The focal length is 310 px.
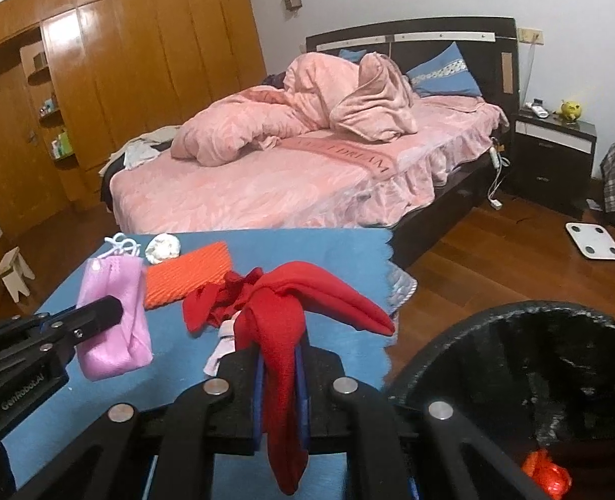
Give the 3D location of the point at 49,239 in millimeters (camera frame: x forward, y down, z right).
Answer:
(2129, -96, -2359)

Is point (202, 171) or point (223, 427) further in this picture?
point (202, 171)

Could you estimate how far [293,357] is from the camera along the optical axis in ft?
0.33

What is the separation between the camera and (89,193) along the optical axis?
251.3 cm

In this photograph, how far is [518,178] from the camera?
4.577ft

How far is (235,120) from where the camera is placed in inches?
40.07

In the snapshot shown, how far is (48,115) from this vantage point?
6.577ft

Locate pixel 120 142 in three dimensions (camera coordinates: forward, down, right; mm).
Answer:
(2531, -1077, -1829)

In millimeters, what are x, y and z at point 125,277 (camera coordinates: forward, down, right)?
(169, 18, -113)

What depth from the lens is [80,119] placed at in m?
2.16

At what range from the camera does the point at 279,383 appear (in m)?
0.10

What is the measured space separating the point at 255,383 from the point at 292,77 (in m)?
1.53

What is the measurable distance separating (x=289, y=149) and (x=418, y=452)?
110.4 cm

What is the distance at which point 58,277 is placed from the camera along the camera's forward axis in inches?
61.07

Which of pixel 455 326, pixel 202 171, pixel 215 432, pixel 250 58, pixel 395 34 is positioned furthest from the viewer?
pixel 250 58

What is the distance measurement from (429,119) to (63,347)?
1457mm

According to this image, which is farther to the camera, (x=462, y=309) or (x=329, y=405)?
(x=462, y=309)

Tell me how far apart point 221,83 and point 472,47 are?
260.2 cm

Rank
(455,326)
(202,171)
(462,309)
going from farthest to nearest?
(202,171) → (462,309) → (455,326)

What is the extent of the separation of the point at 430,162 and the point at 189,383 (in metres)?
1.06

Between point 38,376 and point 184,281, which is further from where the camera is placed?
point 184,281

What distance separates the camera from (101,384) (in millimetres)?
281

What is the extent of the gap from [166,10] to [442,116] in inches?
114.21
